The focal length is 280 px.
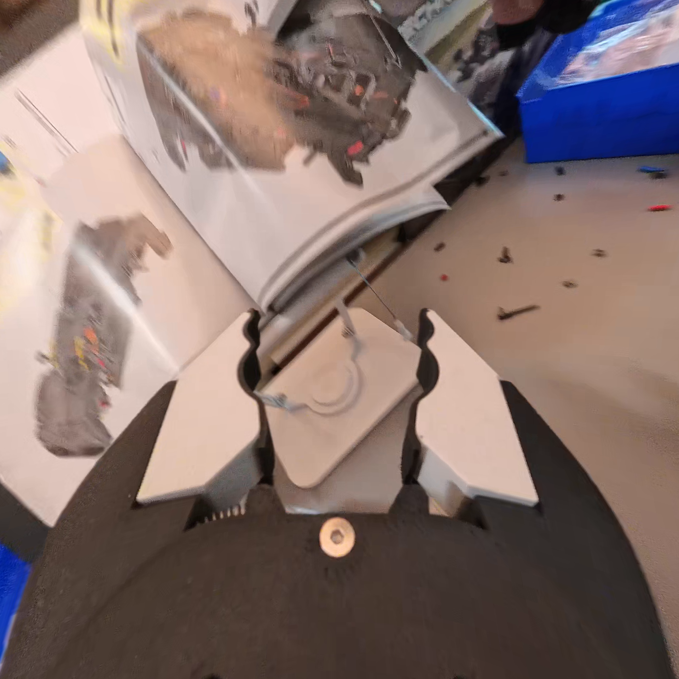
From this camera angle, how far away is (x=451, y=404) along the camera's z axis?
0.262 feet

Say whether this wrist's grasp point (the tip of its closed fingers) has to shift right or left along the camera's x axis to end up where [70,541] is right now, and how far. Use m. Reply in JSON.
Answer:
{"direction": "left", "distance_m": 0.049}

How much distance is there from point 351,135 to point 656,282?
340 millimetres

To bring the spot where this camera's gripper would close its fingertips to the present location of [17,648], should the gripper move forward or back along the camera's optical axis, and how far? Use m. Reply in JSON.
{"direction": "back", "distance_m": 0.111}

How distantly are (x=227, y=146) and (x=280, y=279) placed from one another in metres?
0.078

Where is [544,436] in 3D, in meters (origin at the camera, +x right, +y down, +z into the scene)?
(0.051, 0.024, 0.071)

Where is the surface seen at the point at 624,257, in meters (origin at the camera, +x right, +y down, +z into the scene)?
(0.311, -0.090, 0.311)

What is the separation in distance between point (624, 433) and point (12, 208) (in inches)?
21.00

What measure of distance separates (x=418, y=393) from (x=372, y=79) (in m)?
0.282

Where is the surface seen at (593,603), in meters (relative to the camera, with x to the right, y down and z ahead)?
(0.040, 0.042, 0.045)

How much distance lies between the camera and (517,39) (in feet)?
0.617

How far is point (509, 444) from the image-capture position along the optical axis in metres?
0.069

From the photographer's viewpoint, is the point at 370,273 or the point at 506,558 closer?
the point at 506,558

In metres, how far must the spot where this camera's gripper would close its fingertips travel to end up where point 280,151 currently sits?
0.095

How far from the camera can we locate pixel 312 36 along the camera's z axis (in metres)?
0.155

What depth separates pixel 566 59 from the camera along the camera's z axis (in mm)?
433

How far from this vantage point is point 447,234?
44.9cm

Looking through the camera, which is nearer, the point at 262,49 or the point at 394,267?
the point at 262,49

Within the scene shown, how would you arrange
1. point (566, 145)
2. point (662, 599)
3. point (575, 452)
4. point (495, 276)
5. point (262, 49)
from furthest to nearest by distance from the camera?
1. point (566, 145)
2. point (495, 276)
3. point (575, 452)
4. point (662, 599)
5. point (262, 49)

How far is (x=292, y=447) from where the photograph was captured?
0.367 meters

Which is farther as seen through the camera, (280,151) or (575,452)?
(575,452)

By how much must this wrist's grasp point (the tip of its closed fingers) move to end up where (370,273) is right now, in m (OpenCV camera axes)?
(0.052, -0.096, 0.332)

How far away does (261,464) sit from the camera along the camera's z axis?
7.3 cm

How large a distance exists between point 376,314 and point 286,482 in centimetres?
25.7

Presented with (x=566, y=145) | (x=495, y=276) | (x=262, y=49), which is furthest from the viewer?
(x=566, y=145)

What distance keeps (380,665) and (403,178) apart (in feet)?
0.611

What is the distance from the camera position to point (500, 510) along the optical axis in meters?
0.057
